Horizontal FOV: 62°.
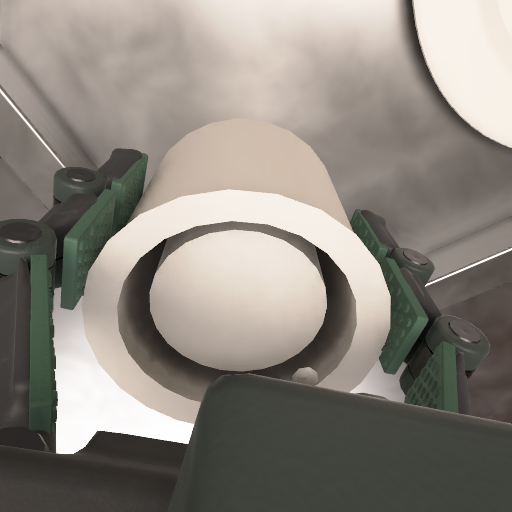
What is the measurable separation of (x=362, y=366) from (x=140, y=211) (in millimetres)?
89

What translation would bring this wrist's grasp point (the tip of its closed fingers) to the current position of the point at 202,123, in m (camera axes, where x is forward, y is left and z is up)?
(0.123, 0.034, 0.079)

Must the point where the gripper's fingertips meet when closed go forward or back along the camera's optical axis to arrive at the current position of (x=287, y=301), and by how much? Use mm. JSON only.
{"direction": "back", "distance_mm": 28}

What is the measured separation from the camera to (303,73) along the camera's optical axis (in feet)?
0.920

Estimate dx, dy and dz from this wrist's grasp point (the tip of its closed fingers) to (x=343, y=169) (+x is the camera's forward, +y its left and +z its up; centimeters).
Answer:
(14.4, -6.8, 5.1)

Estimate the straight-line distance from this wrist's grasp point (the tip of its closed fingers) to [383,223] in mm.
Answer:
57

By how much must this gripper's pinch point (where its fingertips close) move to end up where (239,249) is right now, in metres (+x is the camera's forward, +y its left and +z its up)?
(-0.039, 0.002, -0.011)

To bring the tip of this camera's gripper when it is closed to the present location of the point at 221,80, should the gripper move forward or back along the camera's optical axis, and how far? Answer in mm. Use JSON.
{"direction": "forward", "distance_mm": 109}

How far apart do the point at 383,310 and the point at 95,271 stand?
0.087 m

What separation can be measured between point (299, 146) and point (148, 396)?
0.370ft

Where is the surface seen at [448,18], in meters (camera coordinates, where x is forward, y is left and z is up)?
(0.254, -0.114, 0.141)

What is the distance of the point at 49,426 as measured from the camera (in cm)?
7.3

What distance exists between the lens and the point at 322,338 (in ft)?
0.534

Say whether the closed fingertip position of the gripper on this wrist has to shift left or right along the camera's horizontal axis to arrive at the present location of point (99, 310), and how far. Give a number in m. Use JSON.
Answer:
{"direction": "left", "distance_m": 0.045}

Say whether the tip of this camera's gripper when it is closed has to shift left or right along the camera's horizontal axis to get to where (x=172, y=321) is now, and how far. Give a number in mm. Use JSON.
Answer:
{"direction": "left", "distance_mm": 26}

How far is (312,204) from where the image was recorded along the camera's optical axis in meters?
0.123

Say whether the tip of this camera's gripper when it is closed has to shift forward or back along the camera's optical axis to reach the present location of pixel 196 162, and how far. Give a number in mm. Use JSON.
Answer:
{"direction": "back", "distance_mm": 28}

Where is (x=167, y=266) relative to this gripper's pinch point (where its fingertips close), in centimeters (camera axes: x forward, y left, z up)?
(-3.6, 2.5, -1.6)

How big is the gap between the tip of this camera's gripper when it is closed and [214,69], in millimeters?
153

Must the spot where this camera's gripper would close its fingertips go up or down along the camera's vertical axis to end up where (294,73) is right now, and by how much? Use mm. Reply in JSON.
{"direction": "up", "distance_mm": 107}
